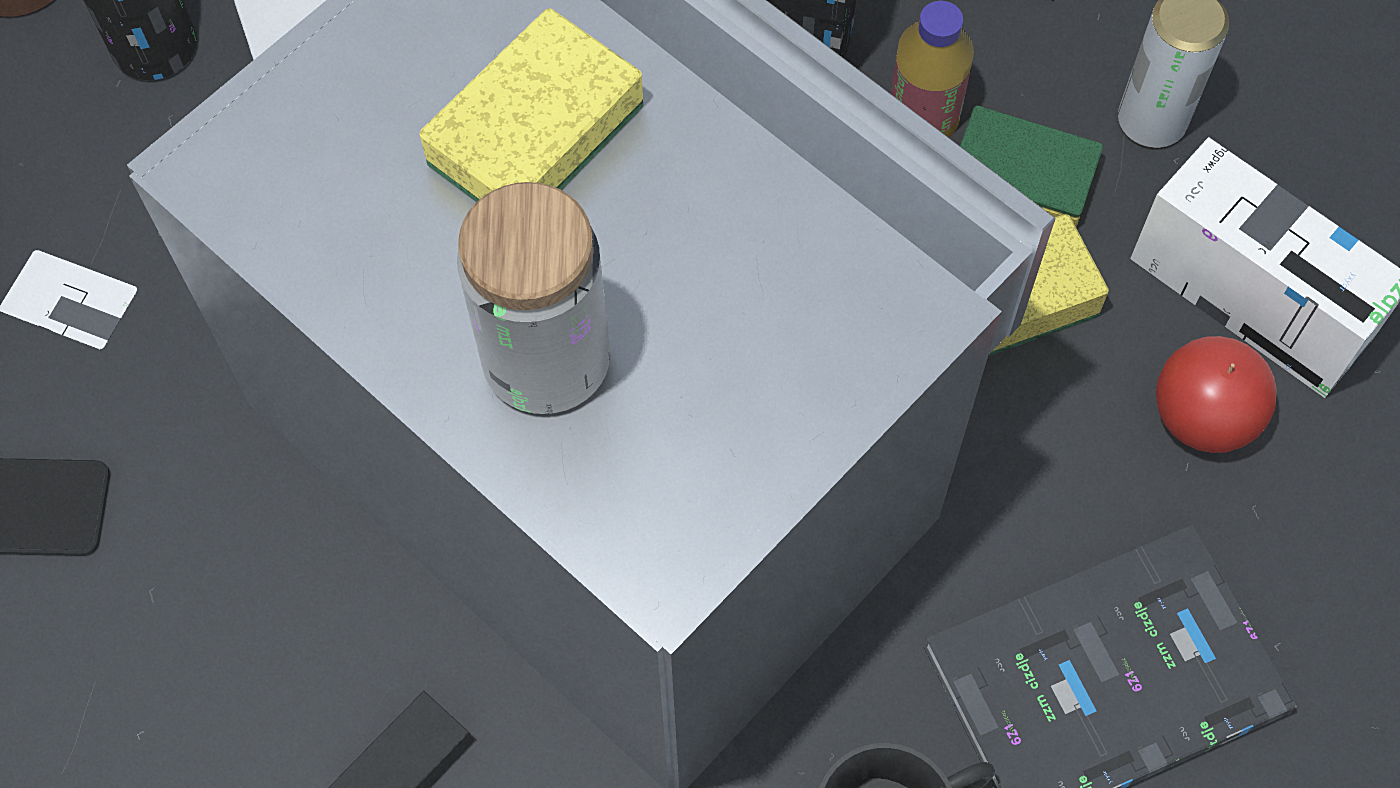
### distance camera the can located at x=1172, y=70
136 cm

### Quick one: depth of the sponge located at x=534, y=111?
107 cm

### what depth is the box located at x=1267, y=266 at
131 cm

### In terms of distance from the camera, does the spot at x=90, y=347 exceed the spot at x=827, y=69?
yes

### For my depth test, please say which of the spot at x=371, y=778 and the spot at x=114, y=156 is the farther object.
the spot at x=114, y=156

